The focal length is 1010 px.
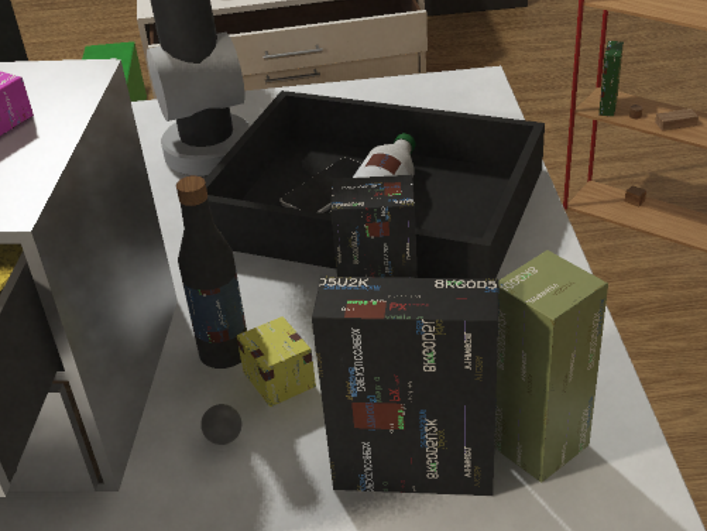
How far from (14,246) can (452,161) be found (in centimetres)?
68.4

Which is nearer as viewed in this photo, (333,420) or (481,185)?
(333,420)

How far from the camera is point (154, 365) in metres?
1.17

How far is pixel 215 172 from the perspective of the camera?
4.486 feet

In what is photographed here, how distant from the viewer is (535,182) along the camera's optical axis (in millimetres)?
1425

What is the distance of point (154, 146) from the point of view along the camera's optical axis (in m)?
1.59

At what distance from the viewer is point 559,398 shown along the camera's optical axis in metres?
0.94

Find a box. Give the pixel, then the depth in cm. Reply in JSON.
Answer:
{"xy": [408, 383], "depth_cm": 90.8}

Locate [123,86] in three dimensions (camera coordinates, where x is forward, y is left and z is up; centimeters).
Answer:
(108.6, 24.1, 18.7)

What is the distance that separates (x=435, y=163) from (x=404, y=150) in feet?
0.31

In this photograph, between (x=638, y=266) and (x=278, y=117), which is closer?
(x=278, y=117)

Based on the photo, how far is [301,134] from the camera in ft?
5.13

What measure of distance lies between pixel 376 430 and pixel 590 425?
0.749 feet

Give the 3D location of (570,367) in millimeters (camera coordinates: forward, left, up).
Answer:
(930, -201, -94)

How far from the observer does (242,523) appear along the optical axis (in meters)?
0.99

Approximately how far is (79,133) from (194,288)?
22.0 centimetres

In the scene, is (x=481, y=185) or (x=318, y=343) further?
(x=481, y=185)

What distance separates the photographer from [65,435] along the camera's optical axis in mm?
966
